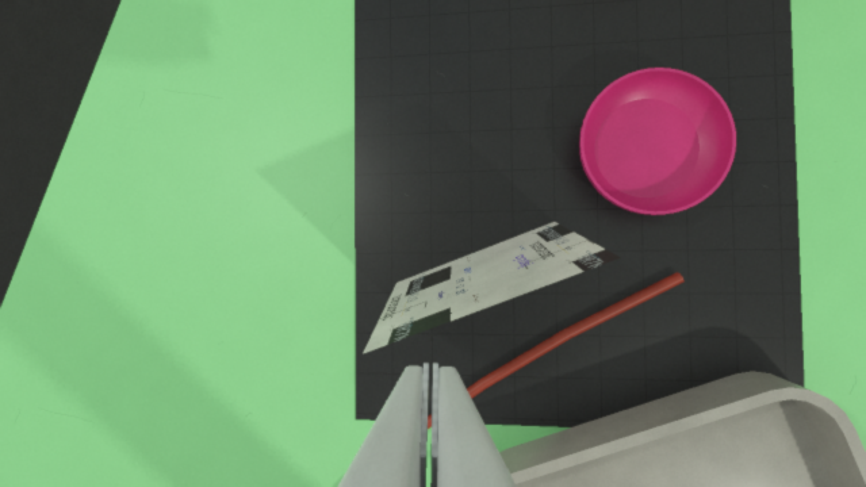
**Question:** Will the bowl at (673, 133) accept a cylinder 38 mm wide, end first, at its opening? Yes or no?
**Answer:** yes

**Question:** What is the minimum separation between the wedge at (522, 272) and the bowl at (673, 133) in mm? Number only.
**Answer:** 30

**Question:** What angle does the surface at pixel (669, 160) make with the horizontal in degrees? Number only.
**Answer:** 0

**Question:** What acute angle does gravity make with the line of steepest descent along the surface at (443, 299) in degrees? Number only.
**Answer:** 12

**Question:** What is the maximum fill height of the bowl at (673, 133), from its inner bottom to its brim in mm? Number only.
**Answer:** 18

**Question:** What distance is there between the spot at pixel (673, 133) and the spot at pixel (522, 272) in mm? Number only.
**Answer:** 154

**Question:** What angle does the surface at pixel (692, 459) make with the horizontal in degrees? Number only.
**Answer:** 0

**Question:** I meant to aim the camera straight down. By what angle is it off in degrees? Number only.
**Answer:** 7

